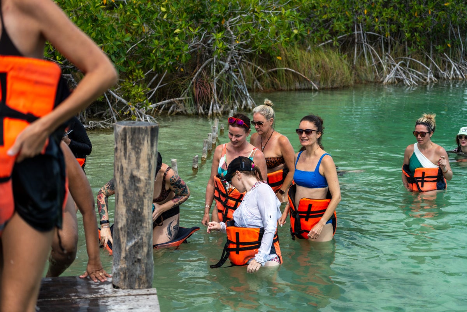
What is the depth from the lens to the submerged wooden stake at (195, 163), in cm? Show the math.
Opposite edges: (195, 154), (195, 170)
Actual span parallel to the image plane: about 28.8 cm
Span in the image = 170 - 154 = 16 px
Focal length: about 520 px
Distance from the camera = focal length * actual span / span in the image = 520 * 28.8 / 16 = 936.0 cm
